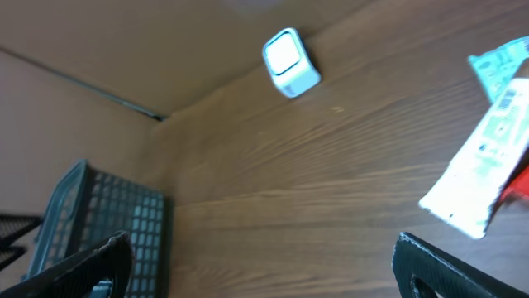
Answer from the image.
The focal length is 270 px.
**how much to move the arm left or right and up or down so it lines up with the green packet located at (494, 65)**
31.4 cm right, 2.2 cm up

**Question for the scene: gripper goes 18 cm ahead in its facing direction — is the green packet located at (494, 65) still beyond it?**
yes

